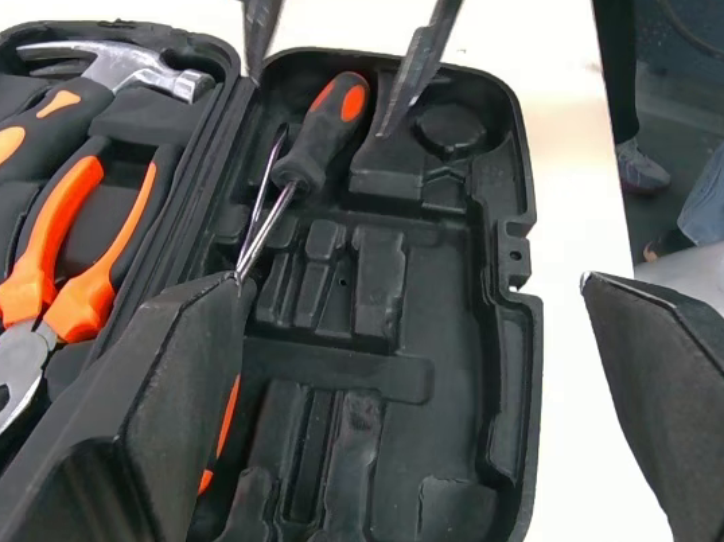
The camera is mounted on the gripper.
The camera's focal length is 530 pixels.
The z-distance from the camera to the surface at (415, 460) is 7.6 inches.
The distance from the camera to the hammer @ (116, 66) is 11.1 inches.
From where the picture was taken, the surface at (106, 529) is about 2.4 inches away.
